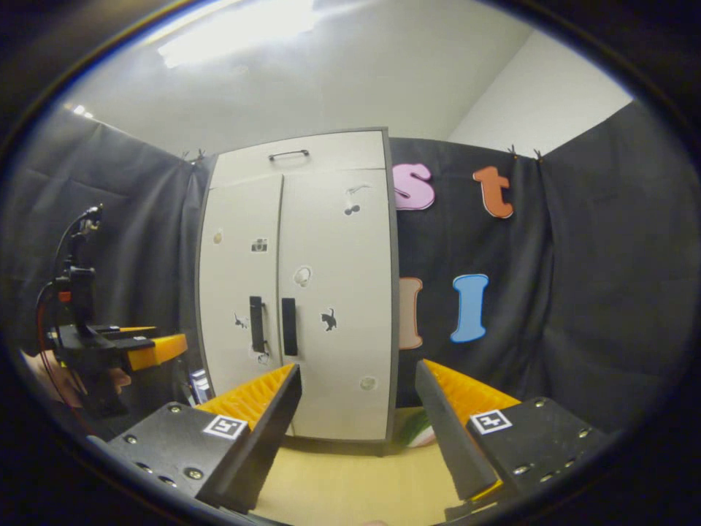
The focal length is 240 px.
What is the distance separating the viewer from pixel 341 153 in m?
0.572

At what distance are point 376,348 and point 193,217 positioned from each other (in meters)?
1.037

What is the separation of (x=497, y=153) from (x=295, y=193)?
99.9 cm

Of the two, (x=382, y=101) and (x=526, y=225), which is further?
(x=382, y=101)

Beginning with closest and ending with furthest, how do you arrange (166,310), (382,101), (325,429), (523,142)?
(325,429), (166,310), (523,142), (382,101)

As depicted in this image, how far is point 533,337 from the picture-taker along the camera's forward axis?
75.9 centimetres

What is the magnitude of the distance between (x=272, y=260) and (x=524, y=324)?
101.5cm

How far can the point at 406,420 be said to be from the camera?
0.644 m

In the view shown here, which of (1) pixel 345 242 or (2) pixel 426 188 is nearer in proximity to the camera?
(1) pixel 345 242

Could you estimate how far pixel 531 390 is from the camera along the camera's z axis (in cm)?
68.8

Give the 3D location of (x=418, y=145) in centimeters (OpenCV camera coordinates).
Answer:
(30.4, -60.0, 90.0)

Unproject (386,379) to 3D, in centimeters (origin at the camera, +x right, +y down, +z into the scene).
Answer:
(8.3, 30.4, 47.5)

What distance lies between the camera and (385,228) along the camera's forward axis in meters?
0.516

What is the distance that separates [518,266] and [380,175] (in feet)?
2.417

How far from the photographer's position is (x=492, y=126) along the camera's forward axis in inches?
49.85

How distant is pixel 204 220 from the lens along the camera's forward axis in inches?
22.77

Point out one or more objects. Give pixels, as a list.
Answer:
- plain office ceiling [323,80]

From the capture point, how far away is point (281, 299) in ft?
1.723
